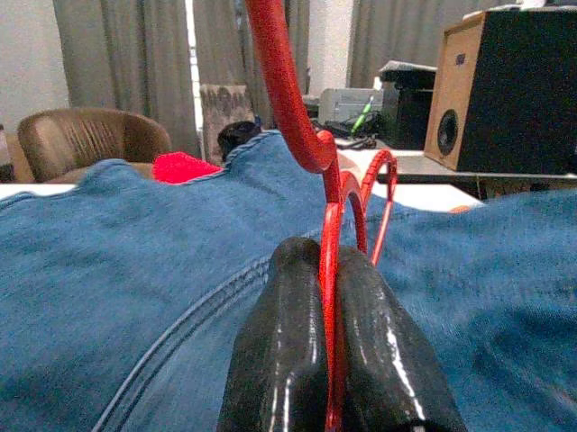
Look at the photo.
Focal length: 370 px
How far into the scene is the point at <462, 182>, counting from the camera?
84.7 cm
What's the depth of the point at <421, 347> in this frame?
6.2 cm
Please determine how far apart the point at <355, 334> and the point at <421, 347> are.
1.1 cm
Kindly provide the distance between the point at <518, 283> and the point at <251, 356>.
14.3 cm
